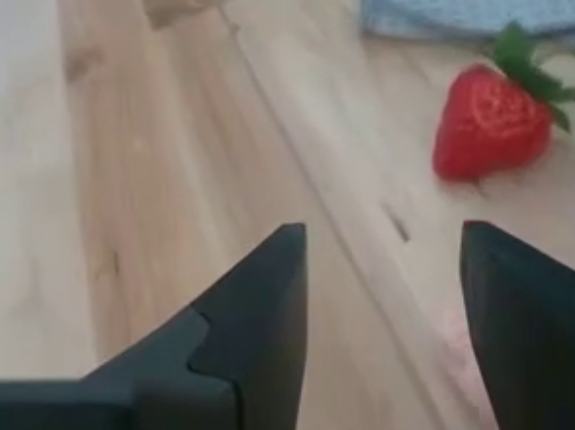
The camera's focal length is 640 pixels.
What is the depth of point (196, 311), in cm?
7.2
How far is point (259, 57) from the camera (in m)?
0.257
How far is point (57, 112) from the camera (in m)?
0.266
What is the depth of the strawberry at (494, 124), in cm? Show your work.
Real span ≈ 4.1 cm
Edge pixels: (448, 180), (541, 70)
Span in pixels = √((541 - 448)² + (180 - 70)²) = 144 px
Depth = focal length × real span / span in pixels = 640 × 4.1 / 144 = 18.2 cm
